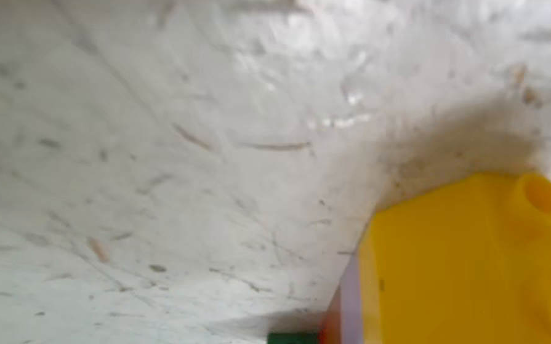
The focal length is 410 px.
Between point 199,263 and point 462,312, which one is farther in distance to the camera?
point 199,263

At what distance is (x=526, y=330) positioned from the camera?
0.176 ft

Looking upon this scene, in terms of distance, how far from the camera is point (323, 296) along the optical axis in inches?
4.46

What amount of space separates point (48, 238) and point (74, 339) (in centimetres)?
5.9

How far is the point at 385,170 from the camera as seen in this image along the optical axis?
0.234 feet

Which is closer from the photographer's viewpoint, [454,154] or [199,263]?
[454,154]

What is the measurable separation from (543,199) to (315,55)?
0.046 metres

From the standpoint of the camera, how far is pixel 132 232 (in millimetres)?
91

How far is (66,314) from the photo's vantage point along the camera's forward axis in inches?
4.88

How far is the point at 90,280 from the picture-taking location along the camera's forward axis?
0.352ft

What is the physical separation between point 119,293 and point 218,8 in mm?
82

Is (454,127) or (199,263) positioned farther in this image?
(199,263)

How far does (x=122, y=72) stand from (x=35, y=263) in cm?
5.9

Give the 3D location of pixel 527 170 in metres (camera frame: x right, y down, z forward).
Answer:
(0.047, -0.001, 0.068)

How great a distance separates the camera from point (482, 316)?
0.058 meters

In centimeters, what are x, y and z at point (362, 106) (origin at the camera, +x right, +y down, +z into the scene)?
(1.3, -0.9, 6.1)

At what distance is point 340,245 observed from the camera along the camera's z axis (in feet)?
0.302
